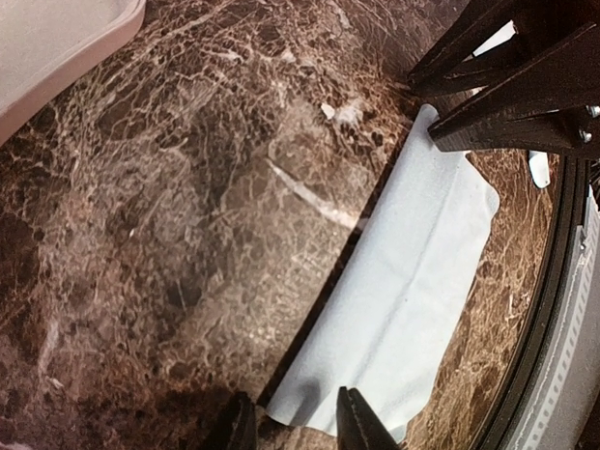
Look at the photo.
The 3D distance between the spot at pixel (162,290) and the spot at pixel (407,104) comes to 11.9 cm.
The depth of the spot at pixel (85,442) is 7.1 cm.
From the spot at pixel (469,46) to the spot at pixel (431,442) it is 17.9 cm.
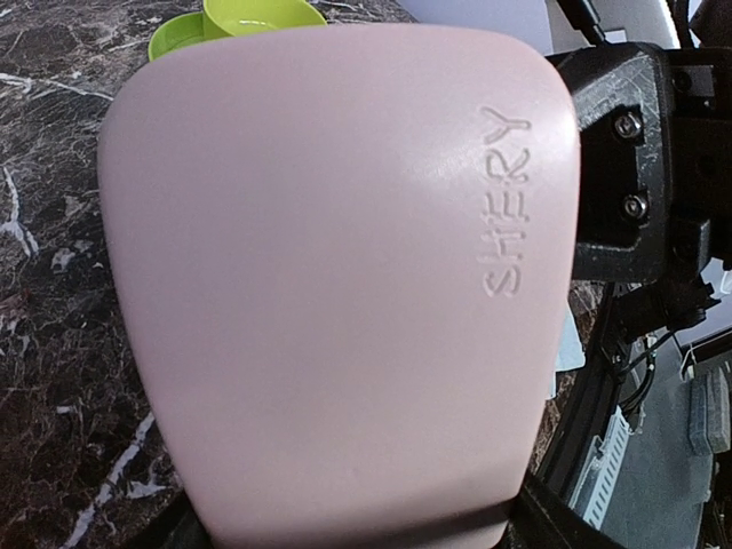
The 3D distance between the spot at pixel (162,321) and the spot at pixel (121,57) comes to 31.6 cm.
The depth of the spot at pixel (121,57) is 24.8 cm.
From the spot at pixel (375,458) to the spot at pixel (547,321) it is 3.5 cm.
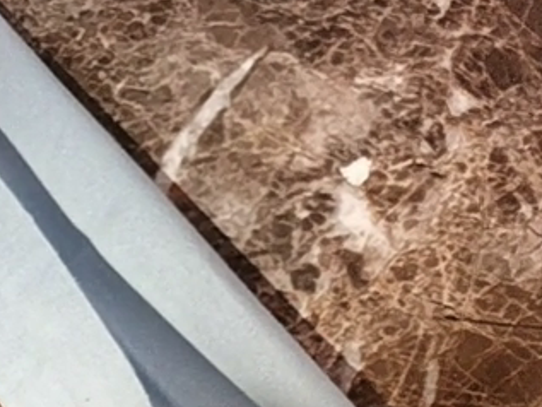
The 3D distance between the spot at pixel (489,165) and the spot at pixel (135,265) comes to 7.4 cm.
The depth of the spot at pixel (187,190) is 11.9 cm.
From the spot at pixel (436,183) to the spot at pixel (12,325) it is 9.7 cm.
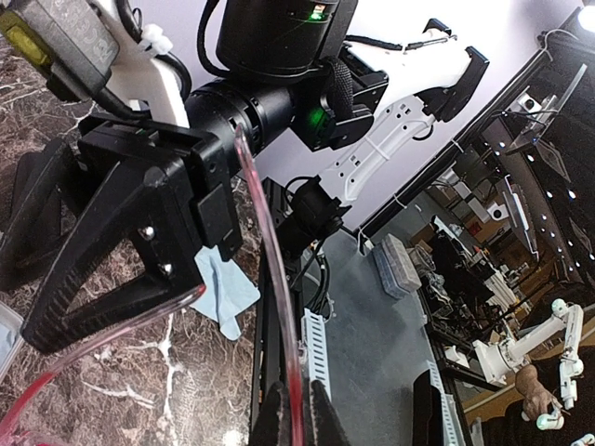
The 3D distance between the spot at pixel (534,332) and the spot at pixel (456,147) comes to 57.8 cm.
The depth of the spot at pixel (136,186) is 9.8 cm.
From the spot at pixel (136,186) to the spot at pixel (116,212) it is 1.1 cm.
